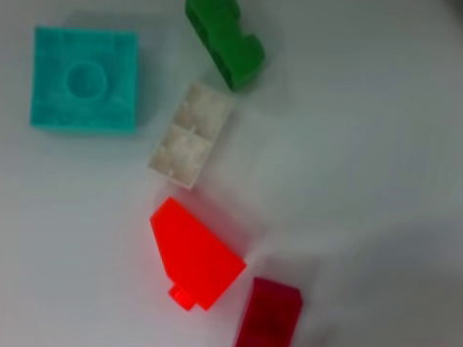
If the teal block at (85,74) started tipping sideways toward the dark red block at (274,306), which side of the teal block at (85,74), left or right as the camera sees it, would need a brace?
right
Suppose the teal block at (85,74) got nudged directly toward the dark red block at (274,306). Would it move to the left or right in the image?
right
